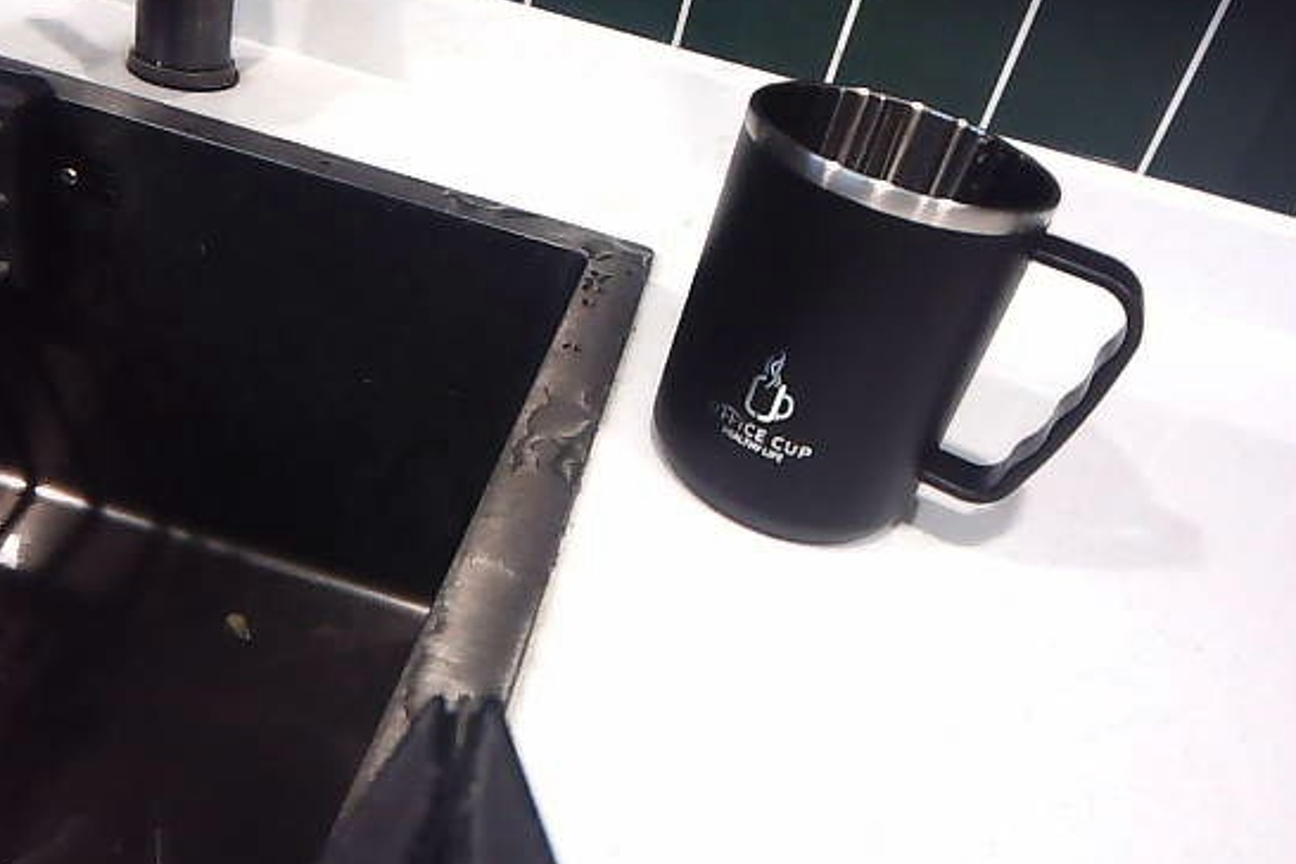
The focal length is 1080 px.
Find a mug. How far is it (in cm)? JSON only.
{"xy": [881, 224], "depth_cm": 25.7}
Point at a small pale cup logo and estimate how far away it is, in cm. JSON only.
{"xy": [770, 390], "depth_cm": 28.7}
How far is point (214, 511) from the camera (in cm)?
51.6
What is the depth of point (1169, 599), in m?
0.325
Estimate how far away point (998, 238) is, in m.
0.258
